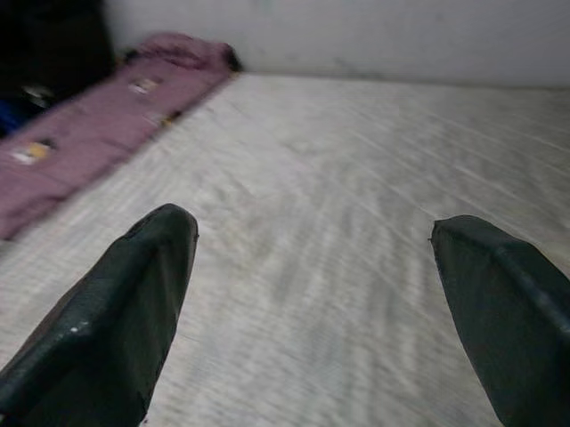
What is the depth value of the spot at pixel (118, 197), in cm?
79.7 centimeters or so.

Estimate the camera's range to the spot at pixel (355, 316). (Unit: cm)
Roughly 53.2 centimeters from the viewpoint.

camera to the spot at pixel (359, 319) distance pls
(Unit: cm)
I'd estimate 52.6 centimeters.

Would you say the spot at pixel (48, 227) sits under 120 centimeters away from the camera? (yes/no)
Yes.

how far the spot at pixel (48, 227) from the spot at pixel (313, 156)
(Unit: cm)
Best guess: 59.4 centimeters.

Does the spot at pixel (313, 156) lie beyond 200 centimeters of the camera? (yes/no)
No.

